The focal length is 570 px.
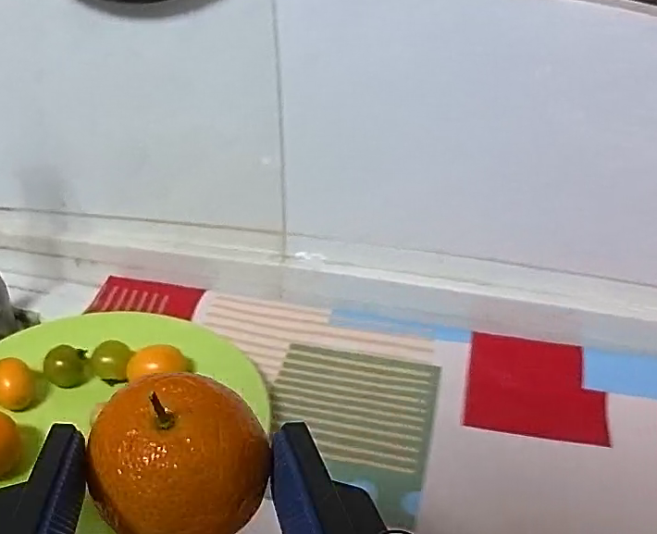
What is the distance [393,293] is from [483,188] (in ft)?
0.33

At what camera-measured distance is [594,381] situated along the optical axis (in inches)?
14.51

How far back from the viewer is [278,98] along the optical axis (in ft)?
1.26

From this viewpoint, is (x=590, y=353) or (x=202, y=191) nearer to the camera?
(x=590, y=353)

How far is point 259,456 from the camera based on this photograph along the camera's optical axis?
0.373 feet

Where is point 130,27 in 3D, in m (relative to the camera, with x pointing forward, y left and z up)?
(0.374, 0.136, 0.178)

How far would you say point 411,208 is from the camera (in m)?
0.40

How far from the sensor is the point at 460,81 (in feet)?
1.16

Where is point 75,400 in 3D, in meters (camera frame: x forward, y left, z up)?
(0.333, 0.160, -0.087)

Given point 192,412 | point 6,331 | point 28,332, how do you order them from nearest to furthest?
point 192,412 < point 28,332 < point 6,331

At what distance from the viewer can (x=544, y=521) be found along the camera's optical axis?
0.28 metres

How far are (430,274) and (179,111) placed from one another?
0.22m

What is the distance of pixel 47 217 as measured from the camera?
0.47 metres

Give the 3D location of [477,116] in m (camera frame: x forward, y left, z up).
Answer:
(0.360, -0.102, 0.097)

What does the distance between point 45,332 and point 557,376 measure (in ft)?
1.21

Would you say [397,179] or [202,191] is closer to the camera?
[397,179]

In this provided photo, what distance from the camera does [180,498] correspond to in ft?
0.33

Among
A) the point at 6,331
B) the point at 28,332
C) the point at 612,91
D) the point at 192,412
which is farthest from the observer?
the point at 6,331

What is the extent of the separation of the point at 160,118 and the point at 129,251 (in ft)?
0.38

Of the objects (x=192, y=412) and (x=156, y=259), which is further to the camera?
(x=156, y=259)

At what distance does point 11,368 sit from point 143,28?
257 millimetres

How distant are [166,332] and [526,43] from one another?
312mm

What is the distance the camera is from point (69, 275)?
475 mm
